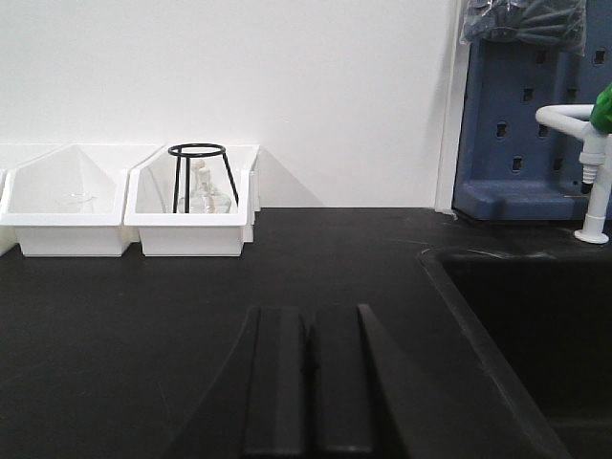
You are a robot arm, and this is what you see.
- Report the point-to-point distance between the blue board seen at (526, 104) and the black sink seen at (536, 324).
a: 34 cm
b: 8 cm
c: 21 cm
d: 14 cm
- a
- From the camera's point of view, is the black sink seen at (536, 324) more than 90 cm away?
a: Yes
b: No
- b
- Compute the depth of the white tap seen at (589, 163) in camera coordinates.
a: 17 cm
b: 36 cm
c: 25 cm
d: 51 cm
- d
